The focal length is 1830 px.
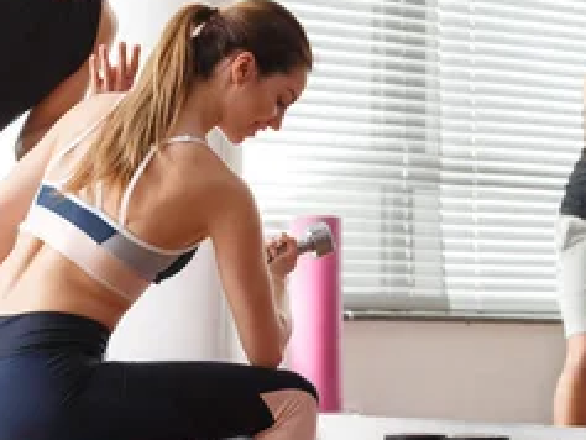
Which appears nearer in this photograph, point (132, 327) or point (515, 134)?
point (515, 134)

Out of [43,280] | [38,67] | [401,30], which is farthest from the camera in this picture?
[401,30]

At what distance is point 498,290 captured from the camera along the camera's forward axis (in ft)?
13.4

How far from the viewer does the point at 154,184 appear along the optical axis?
290 cm

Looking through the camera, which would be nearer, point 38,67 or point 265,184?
point 38,67

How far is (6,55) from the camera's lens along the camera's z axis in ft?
12.2

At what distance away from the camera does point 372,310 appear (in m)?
4.50

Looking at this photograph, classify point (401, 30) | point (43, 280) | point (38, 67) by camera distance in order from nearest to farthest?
point (43, 280)
point (38, 67)
point (401, 30)

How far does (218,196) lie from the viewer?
2.90 metres

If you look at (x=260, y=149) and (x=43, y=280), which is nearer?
(x=43, y=280)

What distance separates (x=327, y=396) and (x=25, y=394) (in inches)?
69.3

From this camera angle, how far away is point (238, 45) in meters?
2.98

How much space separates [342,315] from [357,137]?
17.6 inches

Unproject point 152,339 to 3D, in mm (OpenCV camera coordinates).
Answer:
(-385, 328, 5035)

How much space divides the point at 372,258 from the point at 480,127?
0.51 metres

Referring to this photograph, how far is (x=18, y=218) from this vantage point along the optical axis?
129 inches

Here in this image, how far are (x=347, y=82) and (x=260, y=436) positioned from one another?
1.78 m

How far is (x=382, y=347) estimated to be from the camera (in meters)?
4.46

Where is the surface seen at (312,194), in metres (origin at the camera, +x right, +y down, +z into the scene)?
(0.05, -0.07, 4.69)

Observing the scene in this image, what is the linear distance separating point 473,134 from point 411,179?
0.25 meters

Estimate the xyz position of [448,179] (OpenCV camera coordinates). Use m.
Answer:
(0.37, -0.10, 4.30)

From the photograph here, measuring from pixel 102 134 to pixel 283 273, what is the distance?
1.62ft

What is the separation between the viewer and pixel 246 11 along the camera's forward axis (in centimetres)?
299
